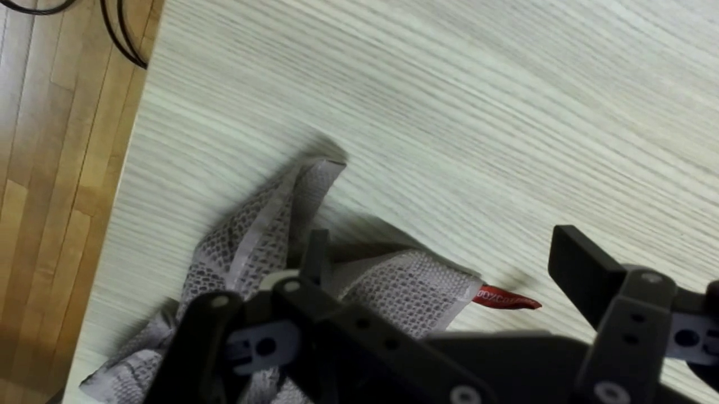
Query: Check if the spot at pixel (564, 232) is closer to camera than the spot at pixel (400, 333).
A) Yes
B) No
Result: B
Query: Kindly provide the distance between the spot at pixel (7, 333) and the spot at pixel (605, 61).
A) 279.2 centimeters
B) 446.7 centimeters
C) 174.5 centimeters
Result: C
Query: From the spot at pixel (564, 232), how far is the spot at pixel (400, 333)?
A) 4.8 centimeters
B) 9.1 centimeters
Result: B
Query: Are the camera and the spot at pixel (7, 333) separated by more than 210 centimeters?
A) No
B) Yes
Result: A
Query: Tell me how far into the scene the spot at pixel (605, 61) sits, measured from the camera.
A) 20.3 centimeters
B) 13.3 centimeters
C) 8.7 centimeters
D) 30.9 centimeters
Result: A
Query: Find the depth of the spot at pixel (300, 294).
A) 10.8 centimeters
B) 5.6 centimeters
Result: A
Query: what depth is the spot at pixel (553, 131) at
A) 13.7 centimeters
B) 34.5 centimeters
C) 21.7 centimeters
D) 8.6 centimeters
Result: C
